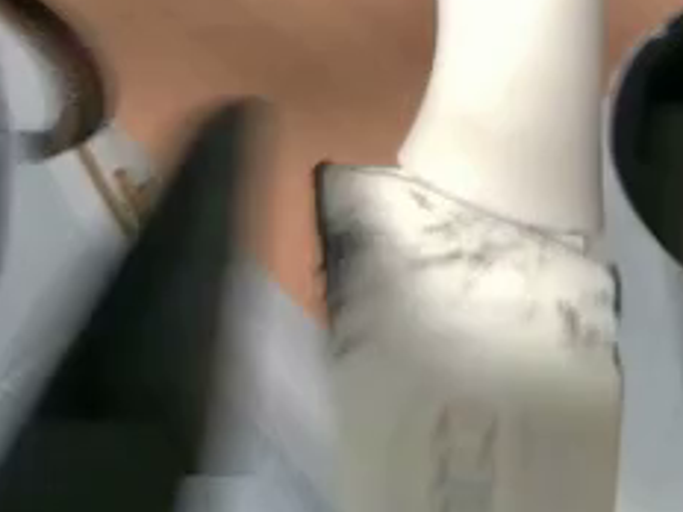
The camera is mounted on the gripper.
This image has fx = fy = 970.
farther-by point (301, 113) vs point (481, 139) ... 485 mm
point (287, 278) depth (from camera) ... 519 mm
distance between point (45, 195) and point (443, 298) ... 1233 mm
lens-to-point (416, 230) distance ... 128 mm
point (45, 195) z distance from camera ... 1286 mm
